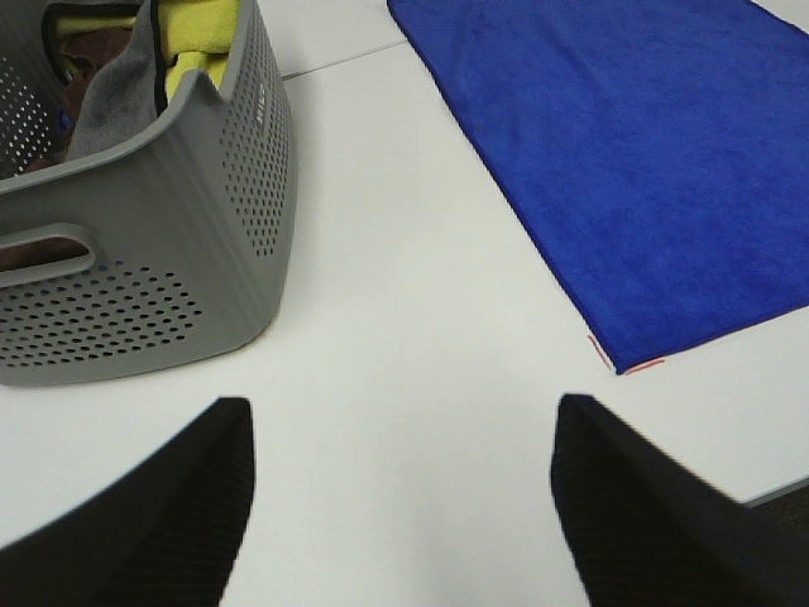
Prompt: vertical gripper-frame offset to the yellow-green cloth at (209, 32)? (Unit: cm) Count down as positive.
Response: -7.6

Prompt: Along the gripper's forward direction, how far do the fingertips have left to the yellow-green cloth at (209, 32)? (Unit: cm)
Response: 41.2

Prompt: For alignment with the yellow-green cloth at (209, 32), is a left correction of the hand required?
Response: Yes

